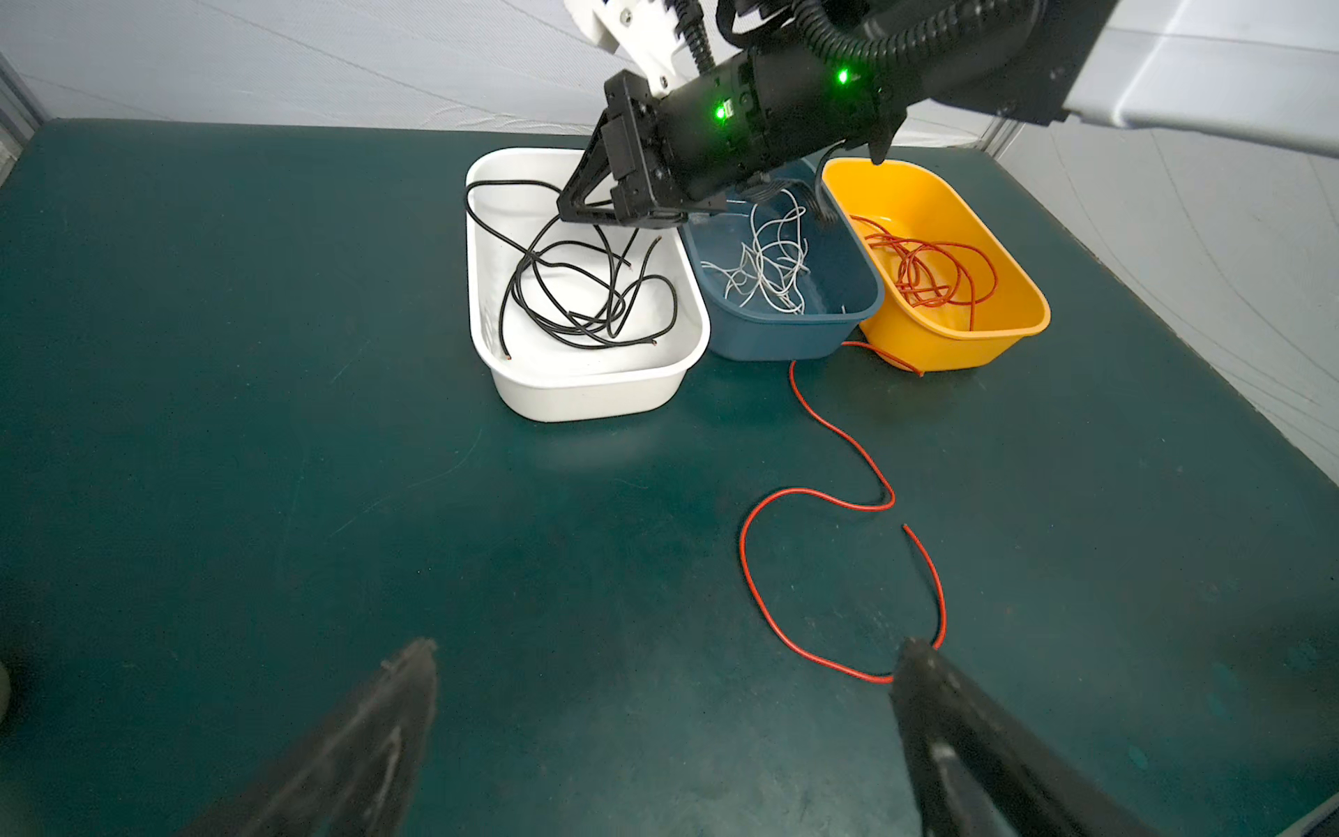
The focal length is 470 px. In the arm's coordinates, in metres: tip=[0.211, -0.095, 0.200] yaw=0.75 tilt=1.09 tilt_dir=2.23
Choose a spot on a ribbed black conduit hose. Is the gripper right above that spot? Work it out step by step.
Ribbed black conduit hose: pixel (853, 47)
Where the gripper would land: (595, 729)
Offset right in the picture ≈ 0.077 m
Offset up in the picture ≈ 0.209 m
Picture right, in the arm's axes = (cos(yaw), sin(yaw)) = (cos(0.75), sin(0.75)) = (0.732, 0.682)
Picture up, in the arm's axes = (-sin(yaw), cos(yaw)) = (-0.682, 0.732)
Move = offset right · picture right + offset up · picture up = 0.077 · (0.732, 0.682) + 0.209 · (-0.682, 0.732) = (-0.086, 0.206) m
Target = tip + move = (0.211, -0.095) + (-0.086, 0.206) = (0.125, 0.111) m
Distance to move = √((-0.086)² + 0.206²) = 0.223 m
Lined up (within 0.02 m)? 0.223 ≥ 0.02, so no
